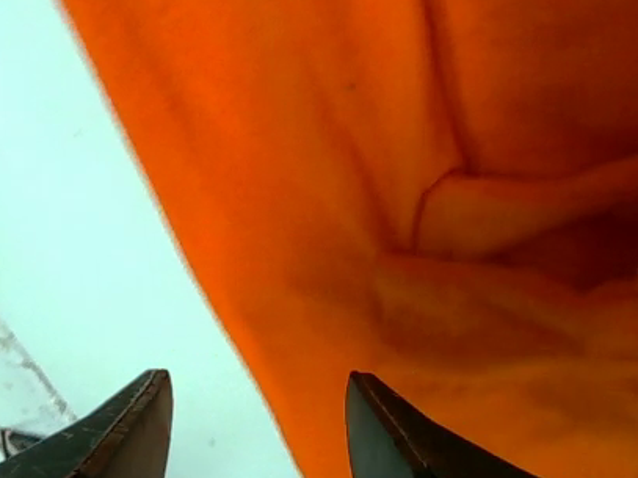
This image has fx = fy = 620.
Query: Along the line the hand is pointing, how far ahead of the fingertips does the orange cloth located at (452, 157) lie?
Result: Around 1.0 in
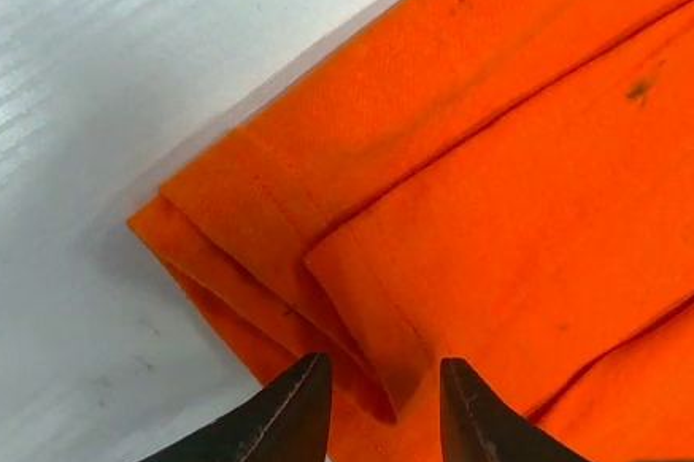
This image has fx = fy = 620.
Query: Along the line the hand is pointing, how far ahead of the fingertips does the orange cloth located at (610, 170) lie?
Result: Around 2.5 in
